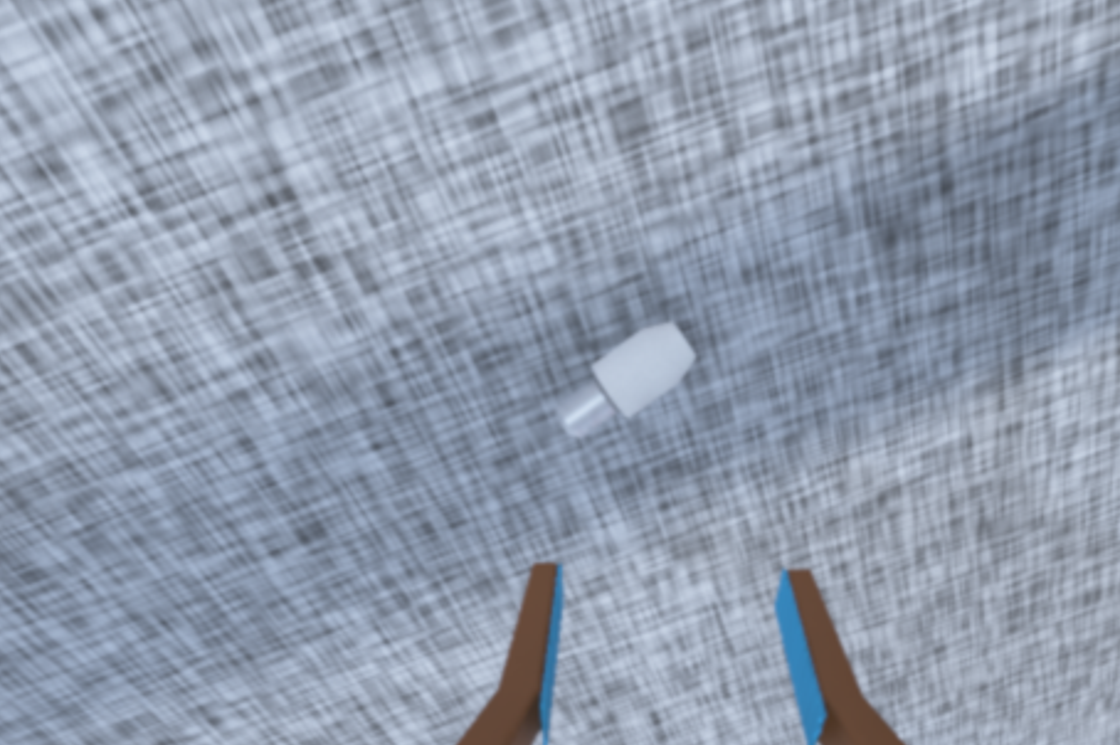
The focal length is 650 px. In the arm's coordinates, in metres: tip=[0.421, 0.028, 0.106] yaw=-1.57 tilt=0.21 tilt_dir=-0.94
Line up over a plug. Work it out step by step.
Plug: at (627, 378)
Where the gripper would land: (617, 439)
Gap right in the picture ≈ 0.000 m
Gap up in the picture ≈ 0.023 m
Picture right, in the arm's axes = (cos(yaw), sin(yaw)) = (cos(-1.57), sin(-1.57)) = (0.001, -1.000)
Picture up, in the arm's axes = (-sin(yaw), cos(yaw)) = (1.000, 0.001)
Move = gap right * picture right + gap up * picture up = 0.000 * (0.001, -1.000) + 0.023 * (1.000, 0.001) = (0.023, 0.000) m
New position = tip + move = (0.421, 0.028) + (0.023, 0.000) = (0.444, 0.028) m
Length of the move = sqrt(0.023^2 + 0.000^2) = 0.023 m
Lined up before moving (within 0.02 m)? 0.023 >= 0.02, so no
